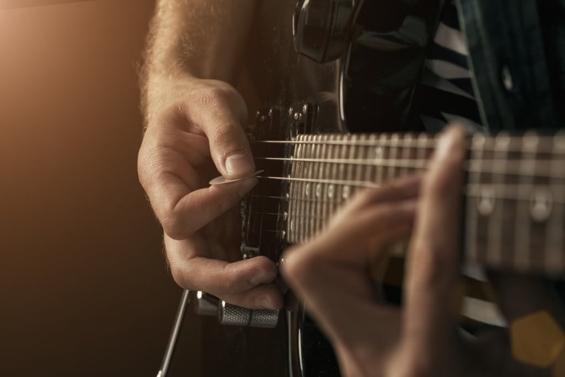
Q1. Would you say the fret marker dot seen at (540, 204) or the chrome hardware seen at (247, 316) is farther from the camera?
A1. The chrome hardware

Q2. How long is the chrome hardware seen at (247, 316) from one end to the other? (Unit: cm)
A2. 3.1 centimeters

